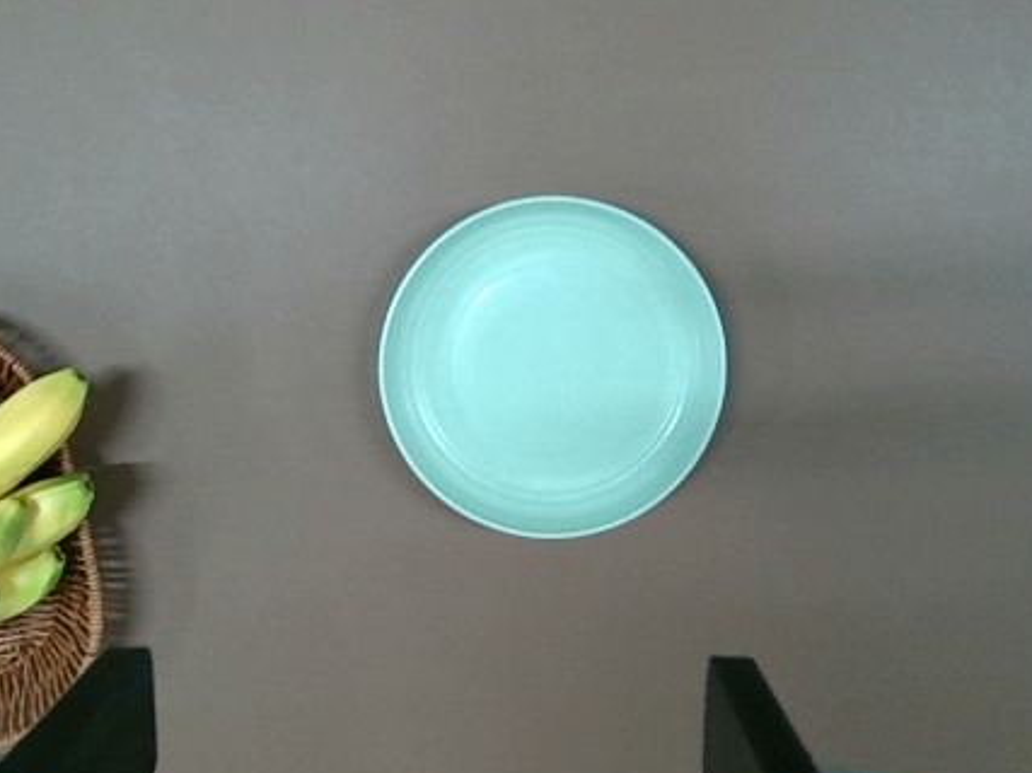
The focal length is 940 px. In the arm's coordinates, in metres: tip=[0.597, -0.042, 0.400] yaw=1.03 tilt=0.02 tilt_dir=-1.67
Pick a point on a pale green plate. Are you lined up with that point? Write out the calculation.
Pale green plate: pixel (549, 334)
Spot straight below the gripper: (487, 395)
Gap right in the picture ~ 0.037 m
Gap up in the picture ~ 0.036 m
Picture right, in the arm's axes = (cos(yaw), sin(yaw)) = (cos(1.03), sin(1.03)) = (0.515, 0.857)
Picture up, in the arm's axes = (-sin(yaw), cos(yaw)) = (-0.857, 0.515)
Move = gap right * picture right + gap up * picture up = 0.037 * (0.515, 0.857) + 0.036 * (-0.857, 0.515) = (-0.012, 0.050) m
Goal = tip + move = (0.597, -0.042) + (-0.012, 0.050) = (0.585, 0.008) m
Distance to move = sqrt((-0.012)**2 + 0.050**2) = 0.051 m
Lined up (within 0.02 m)? 0.051 >= 0.02, so no
